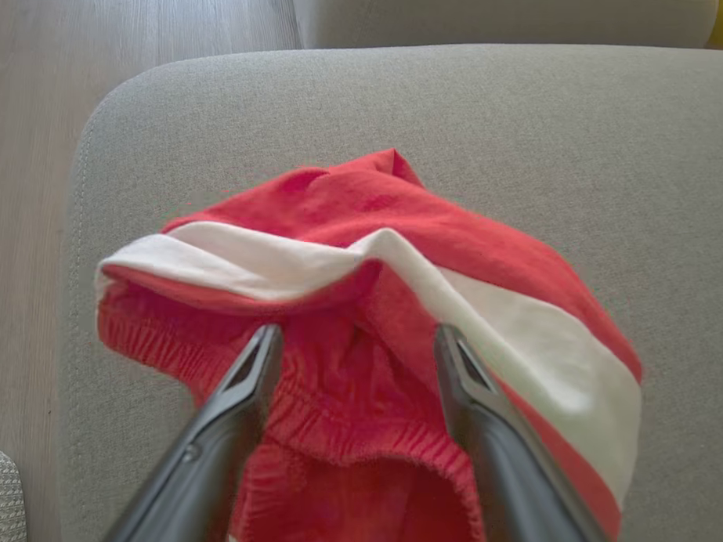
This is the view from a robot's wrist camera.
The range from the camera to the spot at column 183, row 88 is 13 inches.
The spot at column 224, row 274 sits 6 inches from the camera.
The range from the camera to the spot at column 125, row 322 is 6 inches.
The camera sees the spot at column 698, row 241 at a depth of 12 inches.
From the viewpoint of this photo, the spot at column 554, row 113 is 13 inches away.
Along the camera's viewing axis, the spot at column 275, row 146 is 12 inches out.
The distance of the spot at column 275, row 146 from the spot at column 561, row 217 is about 9 inches.
